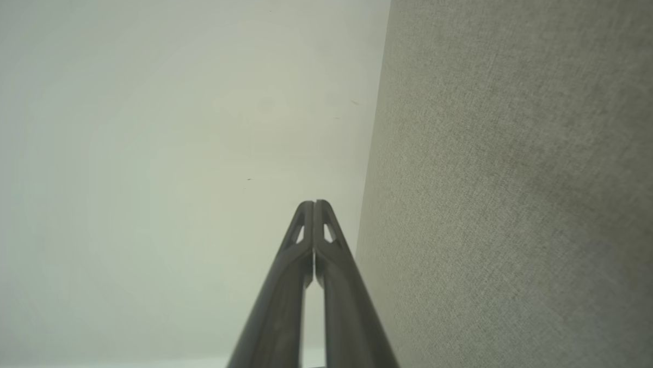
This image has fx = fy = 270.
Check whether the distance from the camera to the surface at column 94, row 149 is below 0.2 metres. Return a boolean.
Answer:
False
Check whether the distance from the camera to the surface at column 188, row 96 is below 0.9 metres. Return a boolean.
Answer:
True
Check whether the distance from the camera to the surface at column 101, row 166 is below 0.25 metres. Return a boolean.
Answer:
False
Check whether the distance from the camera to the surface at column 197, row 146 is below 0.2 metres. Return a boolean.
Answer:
False
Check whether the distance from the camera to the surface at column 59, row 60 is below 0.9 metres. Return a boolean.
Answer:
True
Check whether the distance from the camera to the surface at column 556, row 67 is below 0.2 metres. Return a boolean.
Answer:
True
